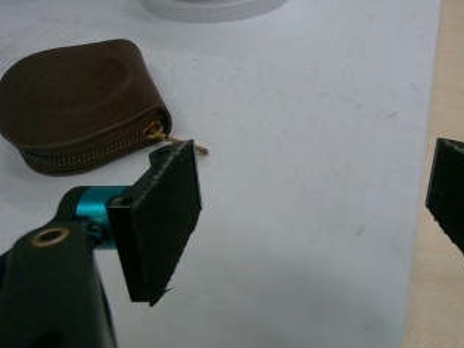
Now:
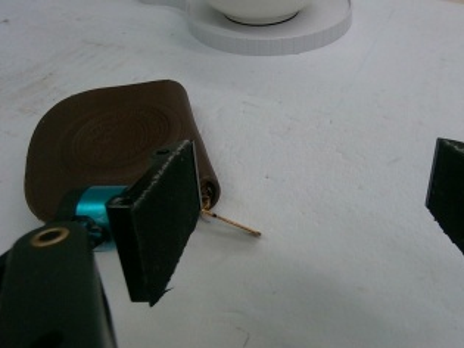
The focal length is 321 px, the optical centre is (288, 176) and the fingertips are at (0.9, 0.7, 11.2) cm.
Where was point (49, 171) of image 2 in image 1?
[17, 110]
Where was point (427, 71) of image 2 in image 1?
[357, 27]
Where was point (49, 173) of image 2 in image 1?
[17, 111]
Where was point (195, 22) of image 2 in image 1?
out of view
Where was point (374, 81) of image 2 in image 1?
[310, 37]
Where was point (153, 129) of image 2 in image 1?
[110, 73]
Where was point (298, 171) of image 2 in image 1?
[241, 107]
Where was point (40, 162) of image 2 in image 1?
[8, 105]
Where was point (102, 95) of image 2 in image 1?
[60, 53]
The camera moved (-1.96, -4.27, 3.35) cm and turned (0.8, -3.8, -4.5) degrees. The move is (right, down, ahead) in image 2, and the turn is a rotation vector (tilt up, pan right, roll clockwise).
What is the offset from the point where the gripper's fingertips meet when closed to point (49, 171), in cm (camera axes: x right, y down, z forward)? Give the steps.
In image 1: (17, 110)
Lens distortion: small
Corrected for the turn = (17, 110) rotated by (-0.8, 3.8, 4.5) degrees = (58, 99)
Disparity in y = 99 - 171 = -72 px
Pixels from centre = 99 - 176 = -77 px
Depth = (focal length × move down - pixels from centre × move ahead) / disparity = (321 × (-4.27) - (-77) × 3.35) / (-72) = (-1370.67 - (-257.95)) / (-72) = -1112.72 / (-72) = 15.5 cm
Right of the camera = (x - centre x) × depth / focal length = (49 - 288) × 15.5 / 321 = -11.5 cm
Down from the camera = (y - centre y) × depth / focal length = (171 - 176) × 15.5 / 321 = -0.2 cm
Offset = (right, down, depth) - fingertips = (-11.5, -0.2, 15.5) - (0.9, 0.7, 11.2) = (-12.4, -0.9, 4.3) cm
Between the fingers? no
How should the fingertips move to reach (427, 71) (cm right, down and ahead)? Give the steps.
In image 1: (357, 27)
Lens distortion: small
Corrected for the turn = (357, 27) rotated by (-0.8, 3.8, 4.5) degrees = (391, 37)
Disparity in x = 391 - 427 = -36 px
Pixels from centre = 391 - 288 = 103 px
Depth = (focal length × move right - pixels from centre × move ahead) / disparity = (321 × (-1.96) - 103 × 3.35) / (-36) = (-629.16 - 345.05) / (-36) = -974.21 / (-36) = 27.1 cm
Right of the camera ≈ 11.9 cm
Down from the camera ≈ -8.9 cm
Offset = (right, down, depth) - fingertips = (11.9, -8.9, 27.1) - (0.9, 0.7, 11.2) = (11.0, -9.6, 15.9) cm
Between the fingers? no
